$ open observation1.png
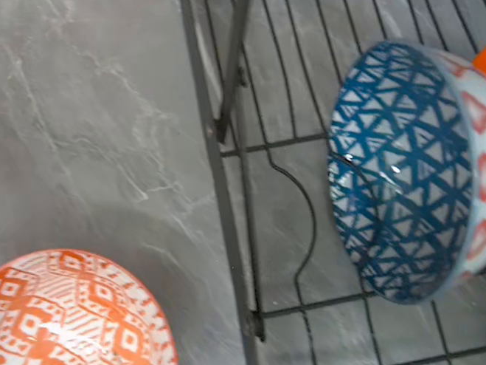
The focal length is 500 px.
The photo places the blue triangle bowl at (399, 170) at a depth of 30.2 centimetres.
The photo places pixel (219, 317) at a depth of 28.9 centimetres.
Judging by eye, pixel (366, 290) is 30.0 centimetres from the camera.
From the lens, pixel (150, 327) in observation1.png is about 24.7 centimetres away.
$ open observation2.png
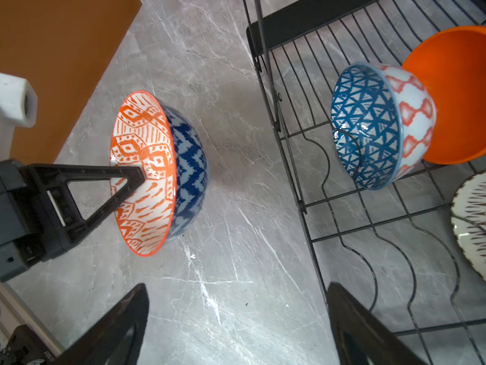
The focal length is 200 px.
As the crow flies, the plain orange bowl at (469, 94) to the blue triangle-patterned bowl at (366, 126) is 8.4 centimetres.
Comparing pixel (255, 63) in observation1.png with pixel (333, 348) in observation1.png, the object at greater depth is pixel (255, 63) in observation1.png.
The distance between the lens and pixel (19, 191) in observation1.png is 30.1 centimetres.
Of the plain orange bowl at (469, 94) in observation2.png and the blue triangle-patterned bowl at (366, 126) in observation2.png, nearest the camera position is the plain orange bowl.
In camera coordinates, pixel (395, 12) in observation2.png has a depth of 30.1 centimetres.
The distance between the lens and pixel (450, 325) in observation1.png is 30.0 centimetres.
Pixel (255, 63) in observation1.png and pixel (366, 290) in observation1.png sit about 15.4 centimetres from each other.
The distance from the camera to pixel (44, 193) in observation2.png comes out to 14.4 centimetres.
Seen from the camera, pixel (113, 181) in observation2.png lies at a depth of 18.9 centimetres.
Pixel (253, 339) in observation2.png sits 24.6 centimetres from the camera.
